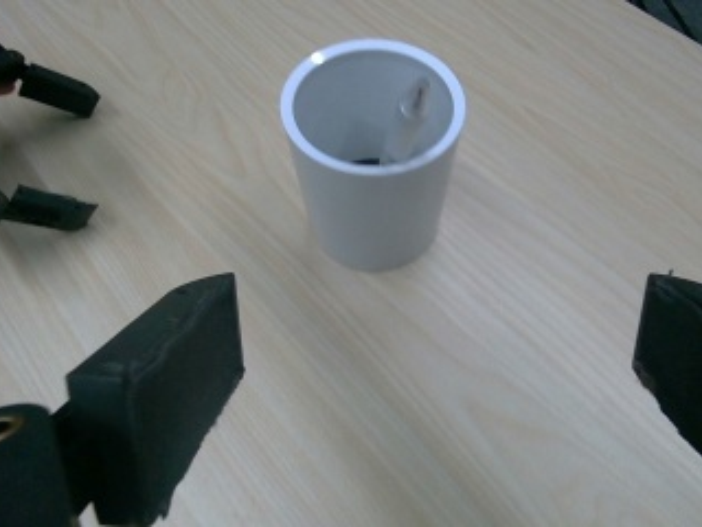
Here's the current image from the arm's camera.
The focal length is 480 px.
I need the width of the white cup at <371, 203>. 2.8 inches
What is the real-world size of the white cup at <371, 203> at its longest? 4.8 inches
